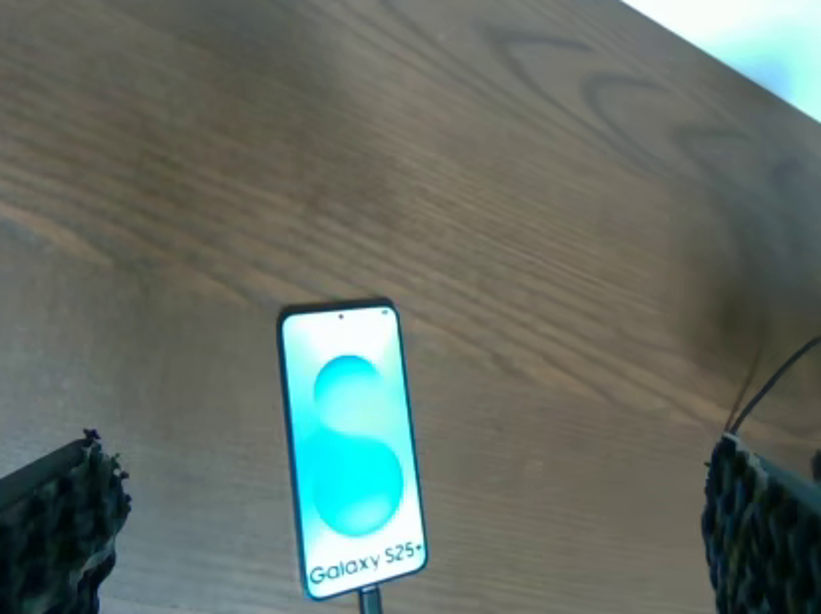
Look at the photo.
[INFO] the phone L/R: Left.
[INFO] range to the phone: 37.3 centimeters.
